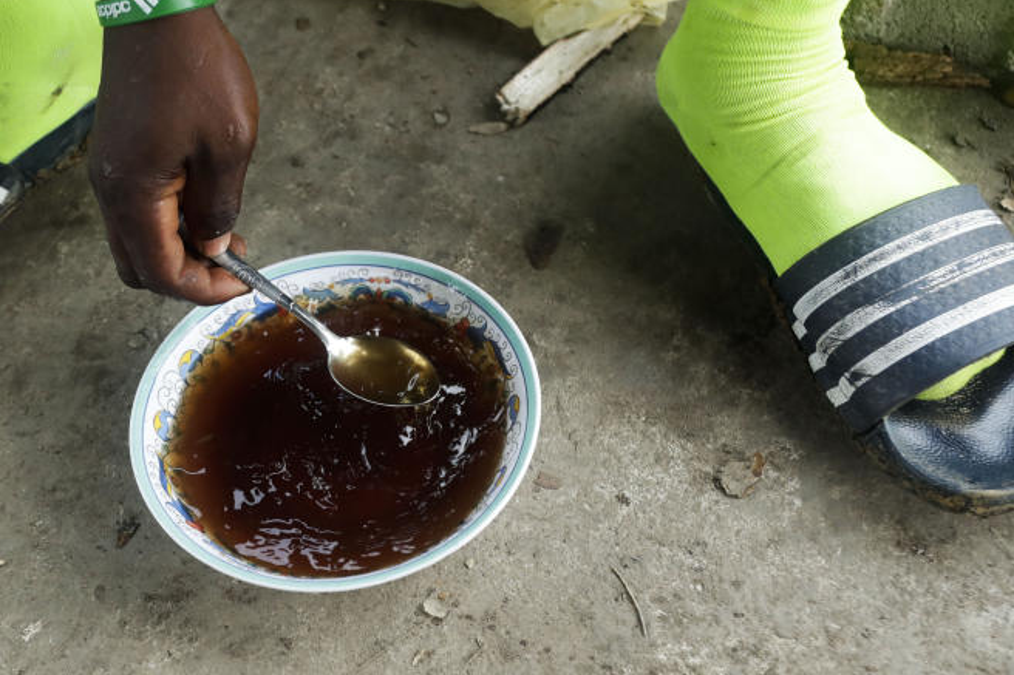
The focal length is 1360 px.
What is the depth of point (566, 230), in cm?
77.5
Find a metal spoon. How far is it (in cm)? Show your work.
Location: (354, 356)
Endpoints: (212, 257), (428, 402)
Size in the image = √((428 − 212)² + (402 − 257)²) = 260 px
True size ≈ 12.4 cm
Depth = focal length × true size / size in the image = 1360 × 12.4 / 260 = 64.9 cm
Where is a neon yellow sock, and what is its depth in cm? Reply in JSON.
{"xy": [782, 98], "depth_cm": 69.9}
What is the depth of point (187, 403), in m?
0.643
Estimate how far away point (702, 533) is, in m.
0.638
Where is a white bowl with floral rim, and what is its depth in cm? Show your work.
Location: (322, 291)
Endpoints: (133, 454), (526, 340)
Size in the image = √((526 − 133)² + (454 − 340)²) = 409 px
True size ≈ 19.3 cm
Depth = focal length × true size / size in the image = 1360 × 19.3 / 409 = 64.2 cm
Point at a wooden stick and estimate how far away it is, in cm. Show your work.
Location: (557, 68)
Endpoints: (501, 108), (640, 14)
Size in the image = √((640 − 501)² + (108 − 14)²) = 168 px
True size ≈ 10.5 cm
Depth = focal length × true size / size in the image = 1360 × 10.5 / 168 = 85.0 cm
